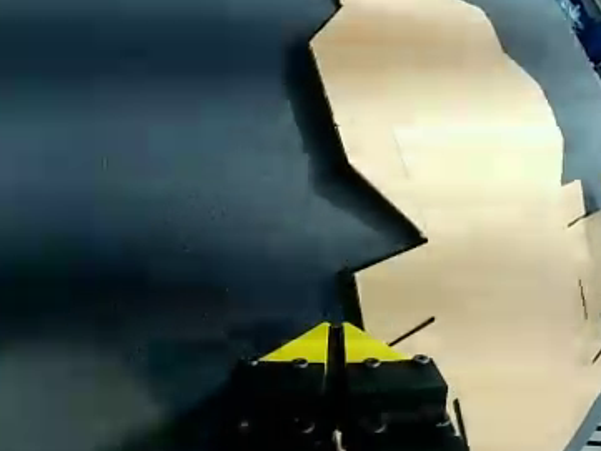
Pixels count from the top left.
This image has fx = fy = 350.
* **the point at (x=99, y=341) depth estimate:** 4 inches
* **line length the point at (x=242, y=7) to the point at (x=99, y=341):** 6 inches
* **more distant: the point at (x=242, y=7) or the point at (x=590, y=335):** the point at (x=590, y=335)
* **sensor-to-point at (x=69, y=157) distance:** 4 inches
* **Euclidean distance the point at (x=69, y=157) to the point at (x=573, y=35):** 32 inches
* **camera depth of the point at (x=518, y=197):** 8 inches
